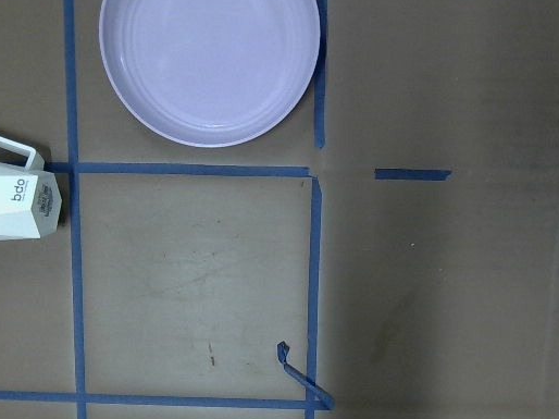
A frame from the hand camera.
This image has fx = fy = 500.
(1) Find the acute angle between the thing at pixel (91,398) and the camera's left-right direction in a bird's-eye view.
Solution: 1 deg
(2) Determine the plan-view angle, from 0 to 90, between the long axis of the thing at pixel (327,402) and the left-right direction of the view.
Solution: 50 deg
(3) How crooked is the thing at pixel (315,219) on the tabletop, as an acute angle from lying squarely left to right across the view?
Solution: 88 deg
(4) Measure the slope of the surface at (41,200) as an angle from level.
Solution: 89 deg
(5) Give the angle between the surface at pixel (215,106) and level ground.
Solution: 3 deg
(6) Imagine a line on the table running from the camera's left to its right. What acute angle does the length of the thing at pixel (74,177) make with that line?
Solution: 88 deg
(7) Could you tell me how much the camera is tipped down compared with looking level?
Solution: 85 deg
